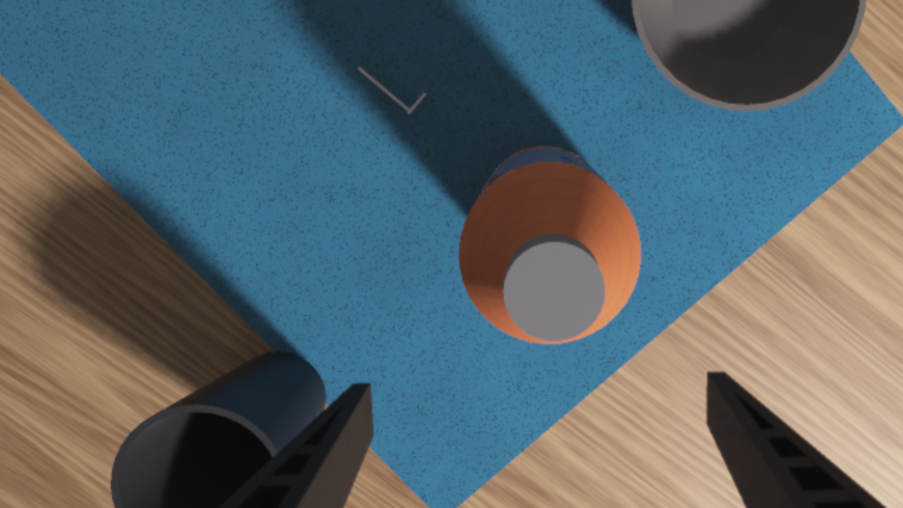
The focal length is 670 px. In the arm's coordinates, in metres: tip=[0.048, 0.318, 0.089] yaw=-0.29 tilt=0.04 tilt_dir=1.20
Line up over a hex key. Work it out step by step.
Hex key: pixel (391, 94)
Going straight down, the gripper lands at: (537, 304)
Offset right in the image: about -0.072 m
Offset up in the image: about 0.065 m
Image right, in the arm's axes = (cos(yaw), sin(yaw)) = (cos(-0.29), sin(-0.29)) = (0.958, -0.286)
Image up, in the arm's axes = (-sin(yaw), cos(yaw)) = (0.286, 0.958)
Move = offset right * image right + offset up * image up = -0.072 * (0.958, -0.286) + 0.065 * (0.286, 0.958) = (-0.050, 0.083) m
Goal = tip + move = (0.048, 0.318) + (-0.050, 0.083) = (-0.002, 0.401) m
Length of the move = sqrt((-0.050)^2 + 0.083^2) = 0.097 m
Lined up to begin with (within 0.02 m)? 0.097 >= 0.02, so no
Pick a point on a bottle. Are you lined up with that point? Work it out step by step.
Bottle: pixel (549, 262)
Going straight down, the gripper lands at: (537, 304)
Offset right in the image: about 0.004 m
Offset up in the image: about 0.013 m
Image right, in the arm's axes = (cos(yaw), sin(yaw)) = (cos(-0.29), sin(-0.29)) = (0.958, -0.286)
Image up, in the arm's axes = (-sin(yaw), cos(yaw)) = (0.286, 0.958)
Move = offset right * image right + offset up * image up = 0.004 * (0.958, -0.286) + 0.013 * (0.286, 0.958) = (0.008, 0.011) m
Goal = tip + move = (0.048, 0.318) + (0.008, 0.011) = (0.056, 0.329) m
Length of the move = sqrt(0.008^2 + 0.011^2) = 0.014 m
Lined up (within 0.02 m)? 0.014 < 0.02, so yes
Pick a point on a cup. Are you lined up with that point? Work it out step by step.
Cup: pixel (214, 447)
Going straight down, the gripper lands at: (537, 304)
Offset right in the image: about -0.160 m
Offset up in the image: about -0.106 m
Image right, in the arm's axes = (cos(yaw), sin(yaw)) = (cos(-0.29), sin(-0.29)) = (0.958, -0.286)
Image up, in the arm's axes = (-sin(yaw), cos(yaw)) = (0.286, 0.958)
Move = offset right * image right + offset up * image up = -0.160 * (0.958, -0.286) + (-0.106) * (0.286, 0.958) = (-0.184, -0.056) m
Goal = tip + move = (0.048, 0.318) + (-0.184, -0.056) = (-0.136, 0.262) m
Length of the move = sqrt((-0.184)^2 + (-0.056)^2) = 0.192 m
Lined up (within 0.02 m)? 0.192 >= 0.02, so no
